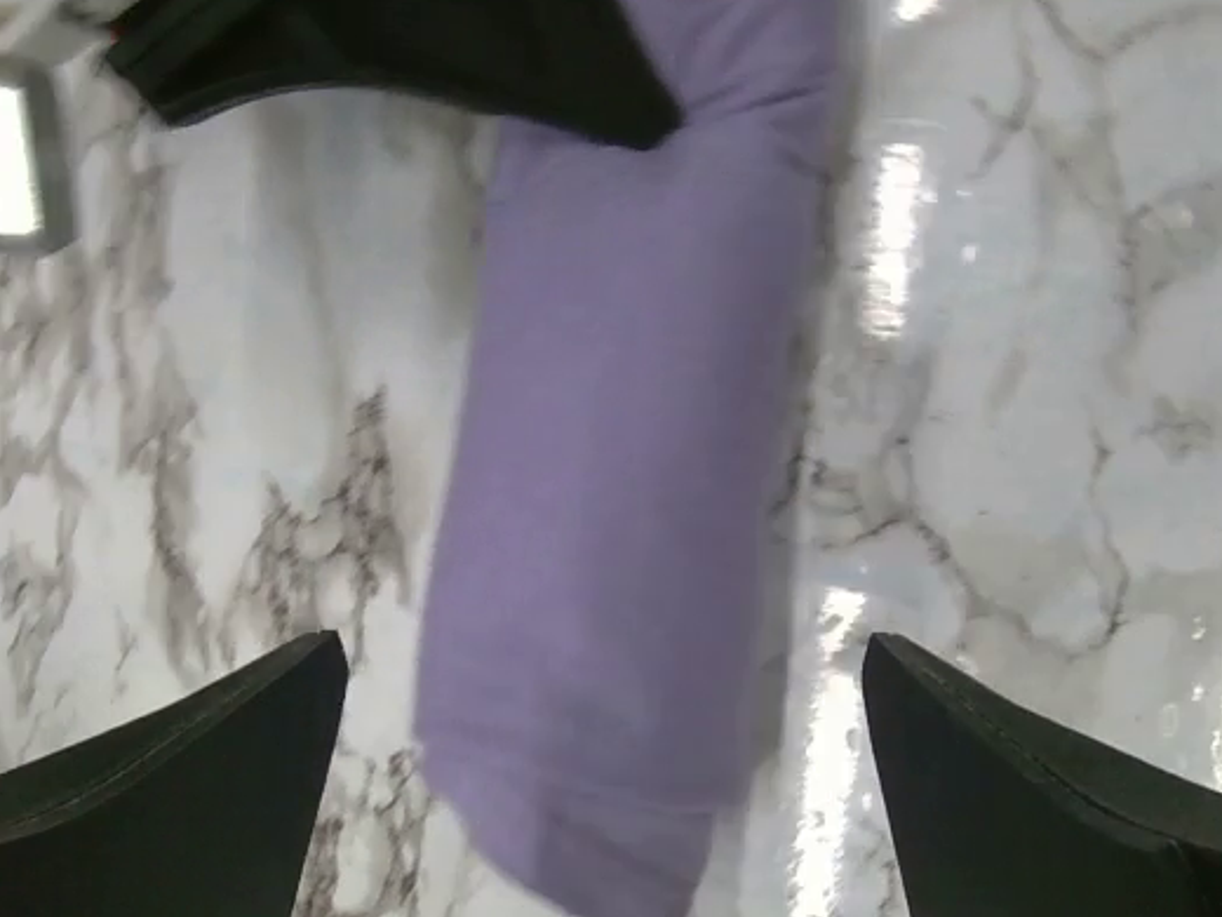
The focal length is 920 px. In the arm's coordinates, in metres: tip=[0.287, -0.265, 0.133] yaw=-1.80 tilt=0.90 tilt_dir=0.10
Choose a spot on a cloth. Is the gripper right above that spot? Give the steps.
Cloth: at (598, 563)
Spot straight below the gripper: (756, 601)
Error right in the picture ≈ -0.031 m
Error up in the picture ≈ 0.011 m
Picture right, in the arm's axes = (cos(yaw), sin(yaw)) = (cos(-1.80), sin(-1.80)) = (-0.227, -0.974)
Picture up, in the arm's axes = (-sin(yaw), cos(yaw)) = (0.974, -0.227)
Move = error right * picture right + error up * picture up = -0.031 * (-0.227, -0.974) + 0.011 * (0.974, -0.227) = (0.018, 0.028) m
Target = tip + move = (0.287, -0.265) + (0.018, 0.028) = (0.305, -0.237) m
Distance to move = sqrt(0.018^2 + 0.028^2) = 0.033 m
Lined up (within 0.02 m)? 0.033 >= 0.02, so no
